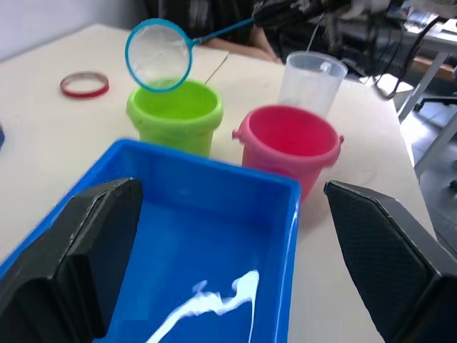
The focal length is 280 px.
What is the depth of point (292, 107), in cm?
36.1
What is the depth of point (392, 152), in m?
0.482
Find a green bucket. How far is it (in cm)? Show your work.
Location: (172, 126)
Endpoints: (129, 100), (219, 124)
Size in the image = √((219 − 129)² + (124 − 100)²) = 93 px
Physical size ≈ 11.0 cm
Depth = focal length × physical size / size in the image = 280 × 11.0 / 93 = 33.1 cm
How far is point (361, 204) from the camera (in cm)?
7.9
